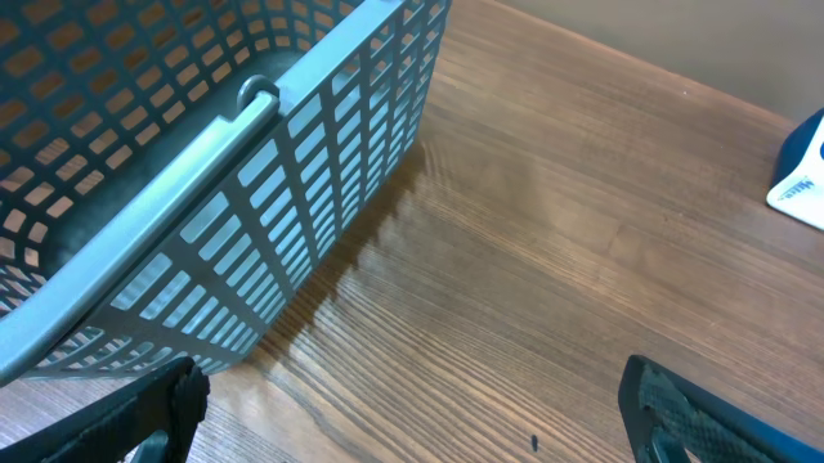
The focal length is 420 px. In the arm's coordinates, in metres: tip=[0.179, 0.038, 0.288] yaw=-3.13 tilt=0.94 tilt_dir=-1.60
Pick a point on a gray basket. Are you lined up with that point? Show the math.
Gray basket: pixel (193, 175)
Going straight down, the gripper lands at: (391, 430)
Offset right in the picture ≈ -0.076 m
Offset up in the picture ≈ 0.071 m
Picture right, in the arm's axes = (cos(yaw), sin(yaw)) = (cos(-3.13), sin(-3.13)) = (-1.000, -0.012)
Picture up, in the arm's axes = (-sin(yaw), cos(yaw)) = (0.012, -1.000)
Move = offset right * picture right + offset up * picture up = -0.076 * (-1.000, -0.012) + 0.071 * (0.012, -1.000) = (0.077, -0.070) m
New position = tip + move = (0.179, 0.038) + (0.077, -0.070) = (0.256, -0.032) m
Distance to move = sqrt(0.077^2 + (-0.070)^2) = 0.104 m
Lined up (within 0.02 m)? 0.104 >= 0.02, so no
